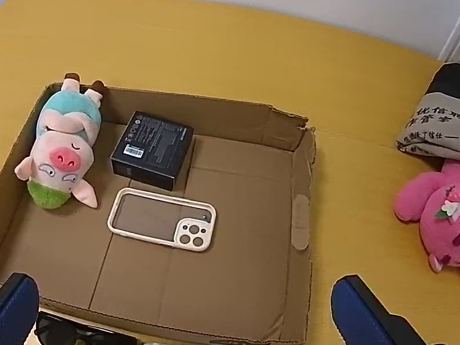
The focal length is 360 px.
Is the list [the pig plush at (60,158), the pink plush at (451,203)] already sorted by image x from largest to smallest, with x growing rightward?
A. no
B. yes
A
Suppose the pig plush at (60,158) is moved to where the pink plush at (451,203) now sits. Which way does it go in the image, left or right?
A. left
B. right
B
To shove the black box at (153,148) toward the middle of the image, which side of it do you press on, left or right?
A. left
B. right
A
